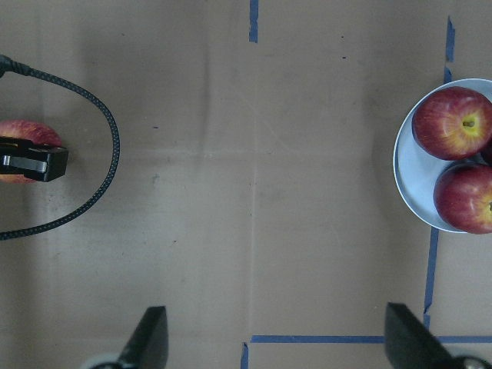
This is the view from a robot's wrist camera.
Q: Depth to the plate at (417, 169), please. In inches, please. No need to be exact.
A: 17 in
Q: Give me the depth of the paler apple at (463, 187). In inches, please. No need to be exact.
A: 15 in
Q: distance left right from fingers to the plate? In inches, please. No need to be exact.
A: 8 in to the right
Q: I need to center on the paler apple at (463, 187). Shift left or right?
A: right
